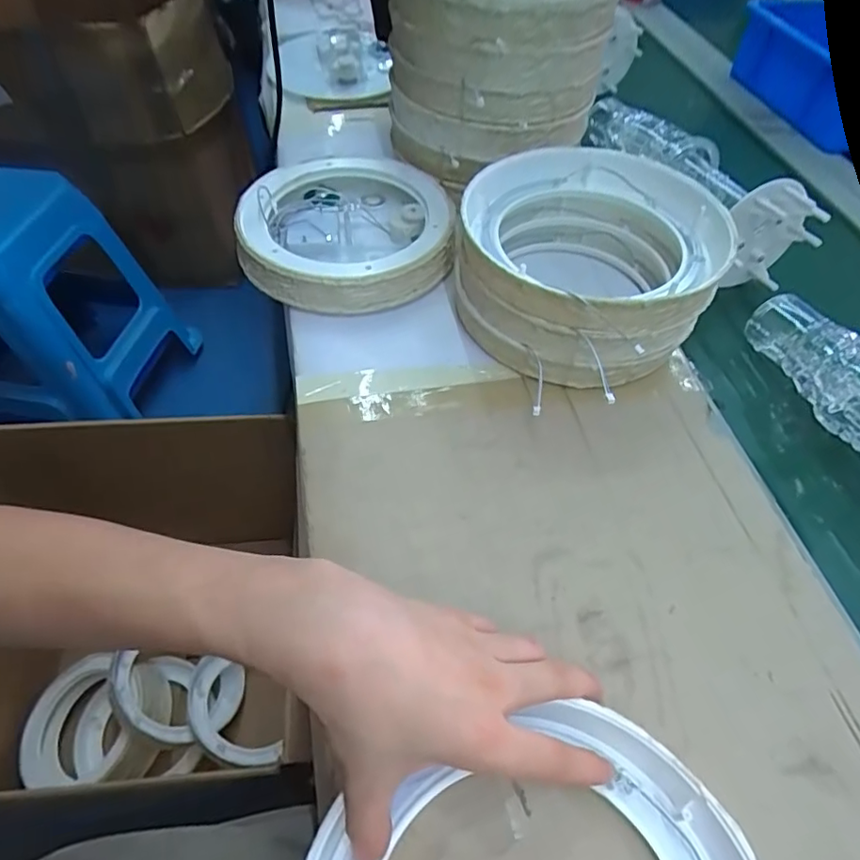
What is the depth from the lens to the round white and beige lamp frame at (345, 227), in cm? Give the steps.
Opposite edges: (235, 236), (453, 236)
Real span across the line of sight: about 21.1 cm
Apparent span = 453 - 235 = 218 px
Focal length: about 550 px
Distance from the camera = focal length * real span / apparent span = 550 * 21.1 / 218 = 53.2 cm
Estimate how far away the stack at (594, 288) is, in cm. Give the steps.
Opposite edges: (454, 262), (733, 262)
Real span across the line of sight: about 24.1 cm
Apparent span = 733 - 454 = 279 px
Distance from the camera = focal length * real span / apparent span = 550 * 24.1 / 279 = 47.5 cm
